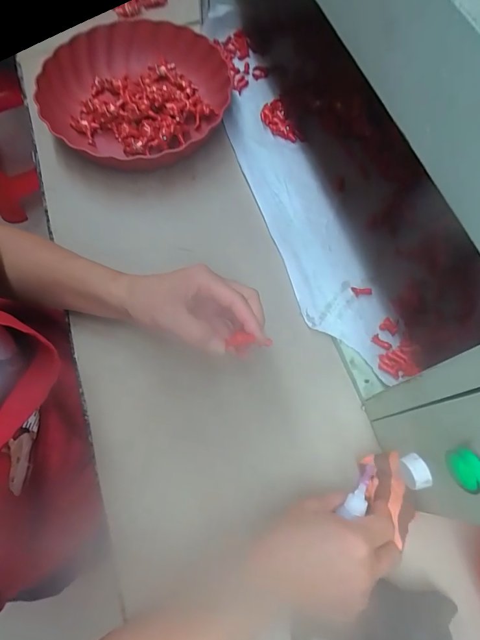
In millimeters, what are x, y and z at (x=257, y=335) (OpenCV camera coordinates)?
(14, 13, 305)

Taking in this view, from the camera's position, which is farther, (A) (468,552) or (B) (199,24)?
(B) (199,24)

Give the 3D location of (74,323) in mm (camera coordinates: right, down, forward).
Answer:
(-177, 4, 397)

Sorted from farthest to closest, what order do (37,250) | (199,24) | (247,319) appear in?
(199,24)
(37,250)
(247,319)

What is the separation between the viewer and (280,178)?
458 mm

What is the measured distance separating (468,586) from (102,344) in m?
0.410

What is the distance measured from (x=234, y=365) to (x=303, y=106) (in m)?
0.358

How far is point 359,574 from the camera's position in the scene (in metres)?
0.262

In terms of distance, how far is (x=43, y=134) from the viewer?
468 mm

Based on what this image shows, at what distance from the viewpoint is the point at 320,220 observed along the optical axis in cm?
44.1

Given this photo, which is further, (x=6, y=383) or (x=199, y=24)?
(x=199, y=24)

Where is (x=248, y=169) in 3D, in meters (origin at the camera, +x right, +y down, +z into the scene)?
(0.011, -0.191, 0.469)

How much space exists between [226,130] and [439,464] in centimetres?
46.2

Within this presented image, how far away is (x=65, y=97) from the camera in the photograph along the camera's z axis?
1.635 feet

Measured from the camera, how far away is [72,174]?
47.7 cm

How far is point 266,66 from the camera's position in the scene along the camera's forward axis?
53.8 centimetres

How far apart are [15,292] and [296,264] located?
306mm

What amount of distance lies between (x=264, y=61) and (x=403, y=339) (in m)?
0.447

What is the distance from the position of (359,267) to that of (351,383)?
0.428 feet

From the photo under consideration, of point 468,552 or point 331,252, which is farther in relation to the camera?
point 331,252

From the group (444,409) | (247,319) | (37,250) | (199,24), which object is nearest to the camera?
(444,409)

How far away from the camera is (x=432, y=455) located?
0.933 ft

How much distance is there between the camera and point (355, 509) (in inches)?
11.80
